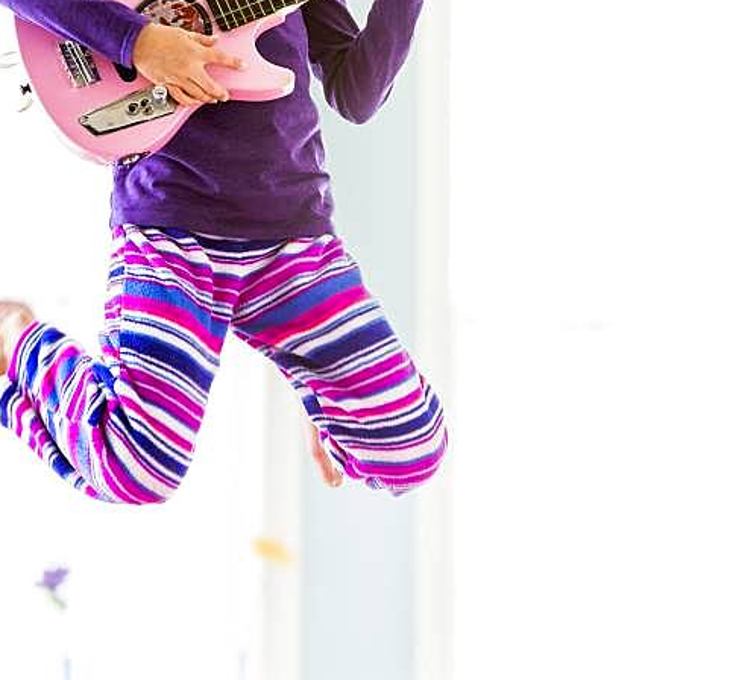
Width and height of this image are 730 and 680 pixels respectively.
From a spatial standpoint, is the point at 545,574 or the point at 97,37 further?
the point at 545,574

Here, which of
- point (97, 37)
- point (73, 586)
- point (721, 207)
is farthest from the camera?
point (721, 207)

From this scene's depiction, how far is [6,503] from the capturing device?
3104 millimetres

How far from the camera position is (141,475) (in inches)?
75.6

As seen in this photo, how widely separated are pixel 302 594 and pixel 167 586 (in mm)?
259

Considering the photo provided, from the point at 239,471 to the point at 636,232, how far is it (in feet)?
3.28

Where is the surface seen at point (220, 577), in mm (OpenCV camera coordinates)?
(-265, 438, 3218)

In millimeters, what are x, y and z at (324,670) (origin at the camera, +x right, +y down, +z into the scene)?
(-76, 618, 3265)

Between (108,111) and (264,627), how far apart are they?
57.2 inches

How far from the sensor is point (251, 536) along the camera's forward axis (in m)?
3.24

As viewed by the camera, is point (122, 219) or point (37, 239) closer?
point (122, 219)

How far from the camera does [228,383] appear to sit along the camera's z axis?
329 cm

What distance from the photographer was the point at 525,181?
3.55 meters

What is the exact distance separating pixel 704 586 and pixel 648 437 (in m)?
0.33

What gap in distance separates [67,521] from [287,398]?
462 mm

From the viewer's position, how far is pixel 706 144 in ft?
12.2

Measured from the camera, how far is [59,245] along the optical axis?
3.20 meters

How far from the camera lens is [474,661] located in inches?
132

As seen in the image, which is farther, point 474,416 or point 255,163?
point 474,416

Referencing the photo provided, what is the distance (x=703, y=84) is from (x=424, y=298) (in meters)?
0.82

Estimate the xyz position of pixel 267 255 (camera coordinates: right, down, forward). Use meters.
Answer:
(-0.11, -0.10, 2.01)

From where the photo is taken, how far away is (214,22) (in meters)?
1.99

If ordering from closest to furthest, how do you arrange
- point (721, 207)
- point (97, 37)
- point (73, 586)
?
1. point (97, 37)
2. point (73, 586)
3. point (721, 207)
